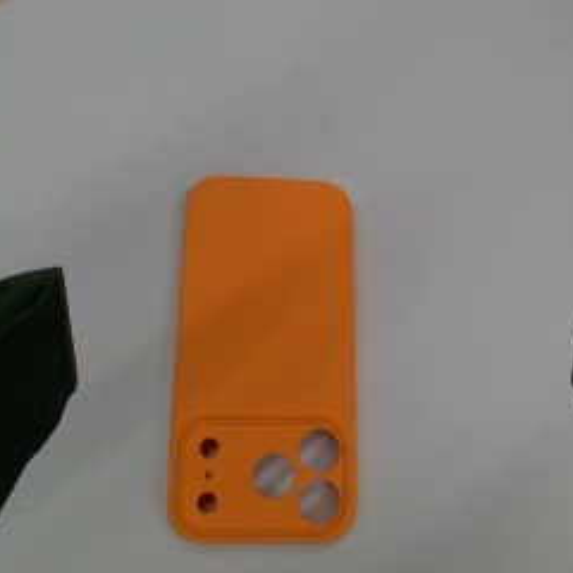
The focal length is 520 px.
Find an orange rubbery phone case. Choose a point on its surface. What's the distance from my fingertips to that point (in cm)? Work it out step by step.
Where the fingertips would meet: at (337, 296), depth ≈ 11.2 cm
Orange rubbery phone case: at (263, 442), depth ≈ 20.7 cm
Ahead = object depth − fingertip depth = 20.7 − 11.2 = 9.5 cm
Right of the fingertips ≈ -2.1 cm
Down from the fingertips ≈ 6.0 cm
Straight-line distance = √(ahead² + right² + down²) = √(9.5² + (-2.1)² + 6.0²) = 11.4 cm
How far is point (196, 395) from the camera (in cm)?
21.0
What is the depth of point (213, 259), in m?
0.225
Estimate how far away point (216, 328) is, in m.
0.218
